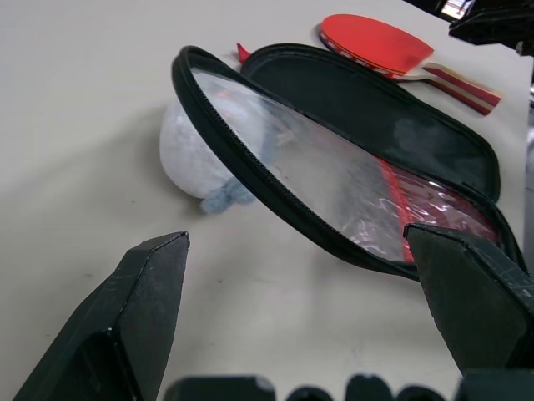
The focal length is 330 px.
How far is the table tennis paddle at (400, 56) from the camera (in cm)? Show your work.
Actual size ≈ 22.7 cm
Edges: (323, 20), (497, 102)
Size in the image = √((497 − 323)² + (102 − 20)²) = 192 px
Depth = focal length × actual size ÷ size in the image = 330 × 22.7 ÷ 192 = 39.0 cm
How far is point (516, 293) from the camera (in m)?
0.061
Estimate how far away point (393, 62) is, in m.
0.392
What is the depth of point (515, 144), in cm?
35.5
